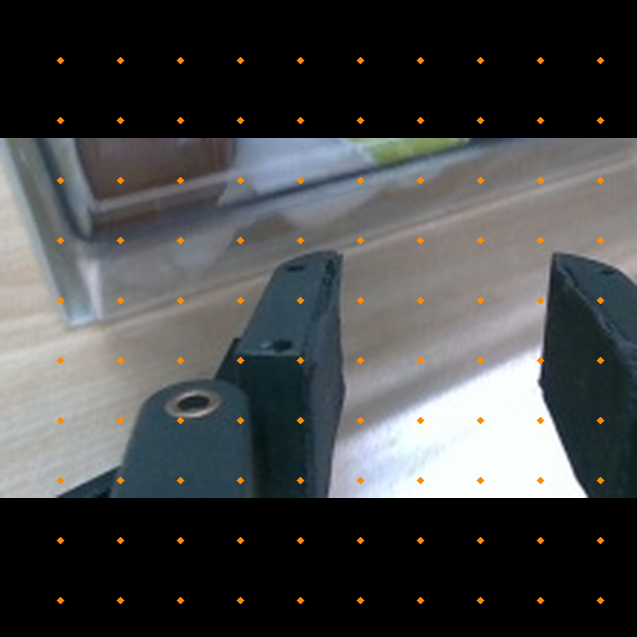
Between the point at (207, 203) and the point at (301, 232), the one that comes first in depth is the point at (207, 203).
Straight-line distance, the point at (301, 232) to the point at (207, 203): seventy-six millimetres.
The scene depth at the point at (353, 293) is two hundred thirteen millimetres.
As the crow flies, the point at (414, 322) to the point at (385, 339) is thirteen millimetres.
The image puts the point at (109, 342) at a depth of one hundred ninety-four millimetres.
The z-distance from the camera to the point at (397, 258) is two hundred twenty-four millimetres.
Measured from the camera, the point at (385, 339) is two hundred three millimetres away.
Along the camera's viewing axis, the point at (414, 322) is two hundred nine millimetres out.
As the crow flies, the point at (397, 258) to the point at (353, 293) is twenty-three millimetres.
